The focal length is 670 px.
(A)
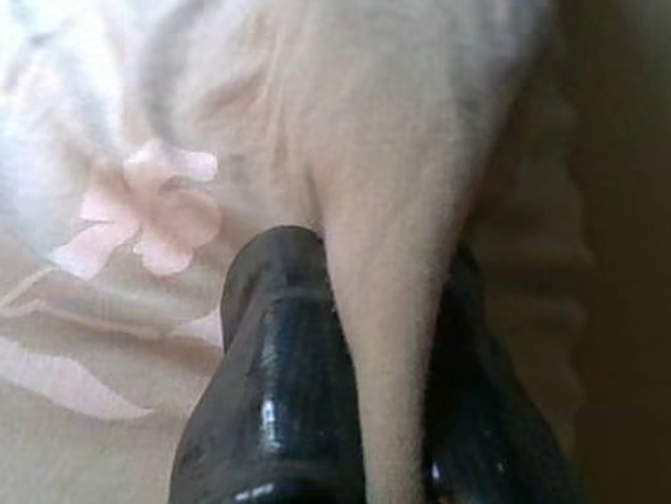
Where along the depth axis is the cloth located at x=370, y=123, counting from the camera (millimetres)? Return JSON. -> {"answer_mm": 70}
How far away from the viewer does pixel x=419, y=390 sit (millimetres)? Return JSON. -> {"answer_mm": 58}
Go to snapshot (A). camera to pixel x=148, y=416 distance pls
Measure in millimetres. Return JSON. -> {"answer_mm": 102}
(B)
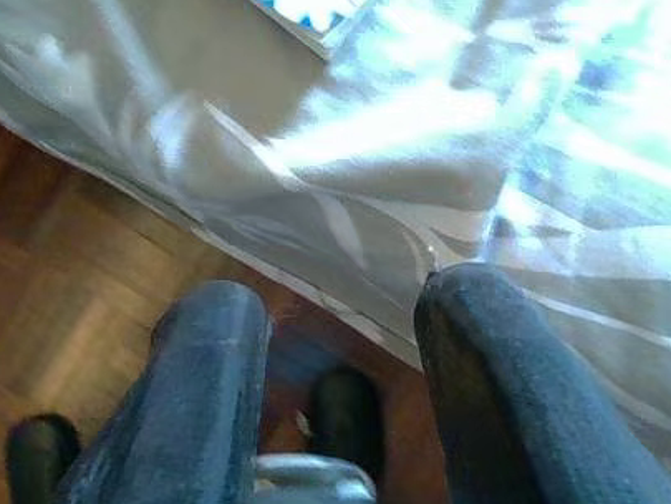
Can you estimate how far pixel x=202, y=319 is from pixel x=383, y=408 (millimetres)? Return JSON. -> {"answer_mm": 600}
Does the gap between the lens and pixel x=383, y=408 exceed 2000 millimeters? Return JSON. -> {"answer": false}
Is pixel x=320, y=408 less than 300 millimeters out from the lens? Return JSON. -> {"answer": false}
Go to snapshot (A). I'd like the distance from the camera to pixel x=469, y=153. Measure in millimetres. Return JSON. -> {"answer_mm": 67}
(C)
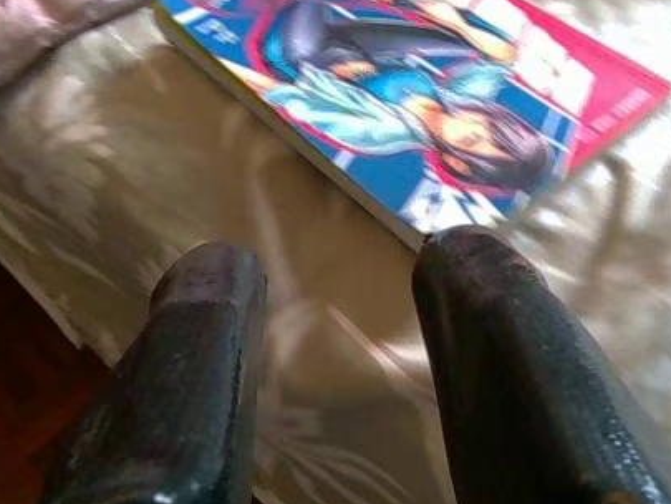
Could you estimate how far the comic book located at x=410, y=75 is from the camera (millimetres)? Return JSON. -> {"answer_mm": 296}
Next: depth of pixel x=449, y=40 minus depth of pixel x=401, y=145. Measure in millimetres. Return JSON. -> {"answer_mm": 41}
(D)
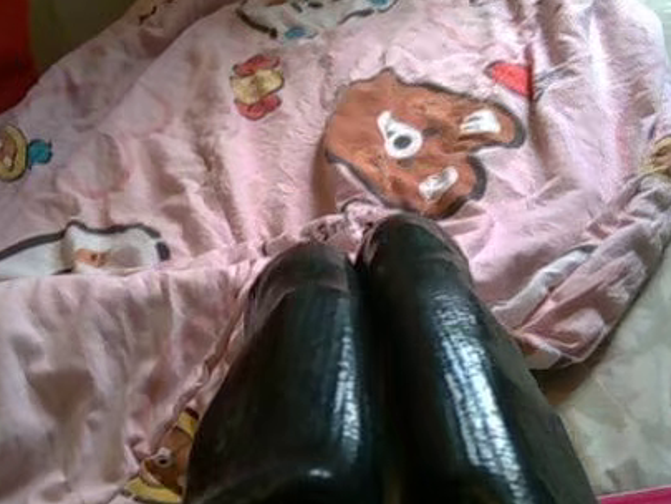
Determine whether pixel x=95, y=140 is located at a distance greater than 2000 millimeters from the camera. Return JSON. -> {"answer": false}
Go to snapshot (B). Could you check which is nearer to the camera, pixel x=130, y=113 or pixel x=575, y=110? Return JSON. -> {"answer": "pixel x=575, y=110"}
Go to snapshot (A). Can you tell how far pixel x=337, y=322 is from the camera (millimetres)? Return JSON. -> {"answer_mm": 62}
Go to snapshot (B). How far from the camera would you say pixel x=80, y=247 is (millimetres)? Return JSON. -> {"answer_mm": 695}
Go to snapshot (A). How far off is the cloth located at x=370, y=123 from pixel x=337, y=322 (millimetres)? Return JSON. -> {"answer_mm": 22}
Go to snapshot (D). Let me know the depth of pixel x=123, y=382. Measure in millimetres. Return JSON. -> {"answer_mm": 418}
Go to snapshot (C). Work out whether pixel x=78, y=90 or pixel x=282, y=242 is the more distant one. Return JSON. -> {"answer": "pixel x=78, y=90"}
